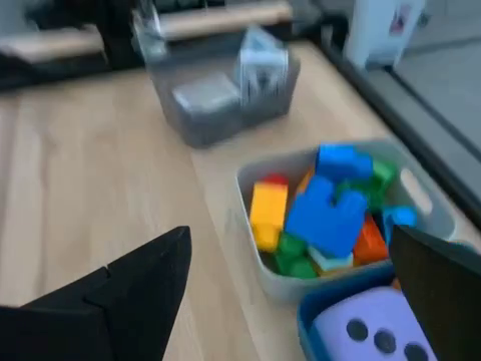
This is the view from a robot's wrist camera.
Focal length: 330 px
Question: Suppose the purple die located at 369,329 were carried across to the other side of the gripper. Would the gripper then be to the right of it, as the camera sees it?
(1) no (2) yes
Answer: (2)

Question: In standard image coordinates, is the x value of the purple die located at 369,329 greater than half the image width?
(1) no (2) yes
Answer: (2)

